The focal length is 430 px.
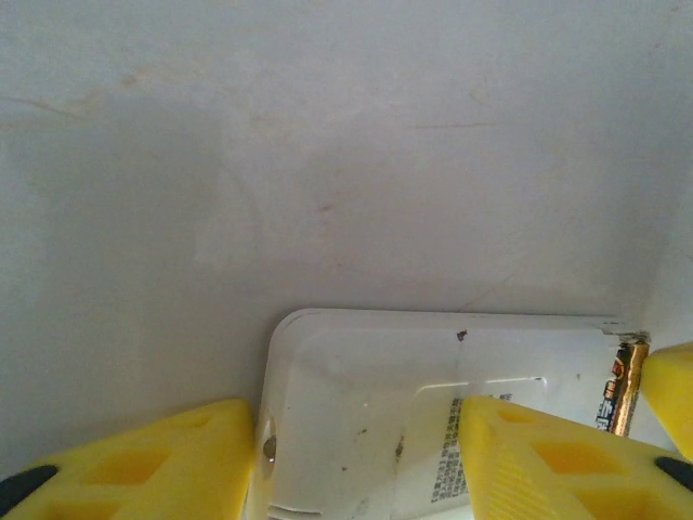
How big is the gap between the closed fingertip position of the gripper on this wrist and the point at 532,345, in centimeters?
4.7

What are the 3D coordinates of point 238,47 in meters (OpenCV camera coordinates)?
(-0.019, -0.038, 0.075)

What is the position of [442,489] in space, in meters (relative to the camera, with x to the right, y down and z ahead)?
(0.021, 0.052, 0.095)

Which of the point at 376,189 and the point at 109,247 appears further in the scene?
the point at 376,189

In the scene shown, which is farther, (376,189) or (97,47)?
(376,189)

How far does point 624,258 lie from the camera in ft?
0.454

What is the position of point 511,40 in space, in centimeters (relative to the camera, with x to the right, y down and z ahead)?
(3.9, -5.2, 10.1)

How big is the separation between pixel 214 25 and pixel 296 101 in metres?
0.019

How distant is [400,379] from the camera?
0.279ft

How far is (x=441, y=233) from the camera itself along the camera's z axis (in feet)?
0.339

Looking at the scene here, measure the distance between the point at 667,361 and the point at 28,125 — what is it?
6.46 inches

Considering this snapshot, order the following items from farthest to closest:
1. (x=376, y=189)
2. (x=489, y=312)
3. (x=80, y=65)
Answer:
(x=489, y=312), (x=376, y=189), (x=80, y=65)

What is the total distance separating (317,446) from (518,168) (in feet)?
0.272

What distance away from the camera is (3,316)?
0.223ft

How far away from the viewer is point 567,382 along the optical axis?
4.32 inches

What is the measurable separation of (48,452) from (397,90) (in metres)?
0.096

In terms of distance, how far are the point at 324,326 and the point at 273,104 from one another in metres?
0.043

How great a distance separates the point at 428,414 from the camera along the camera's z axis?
8.9 centimetres

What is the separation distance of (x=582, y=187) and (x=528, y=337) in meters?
0.050

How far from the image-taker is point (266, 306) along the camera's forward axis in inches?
3.44

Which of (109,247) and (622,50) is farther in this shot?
(622,50)

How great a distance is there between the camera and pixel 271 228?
0.085m

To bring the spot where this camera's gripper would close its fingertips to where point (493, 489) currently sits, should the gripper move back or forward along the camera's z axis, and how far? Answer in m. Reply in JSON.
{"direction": "back", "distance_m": 0.019}

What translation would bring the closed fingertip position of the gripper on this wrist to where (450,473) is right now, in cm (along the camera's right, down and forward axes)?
(2.2, 1.4, 0.2)

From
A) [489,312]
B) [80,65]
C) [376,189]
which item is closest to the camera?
[80,65]

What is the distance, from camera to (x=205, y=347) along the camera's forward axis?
3.29 inches

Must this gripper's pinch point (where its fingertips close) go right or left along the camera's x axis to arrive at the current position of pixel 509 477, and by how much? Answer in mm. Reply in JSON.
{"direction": "right", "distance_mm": 24}
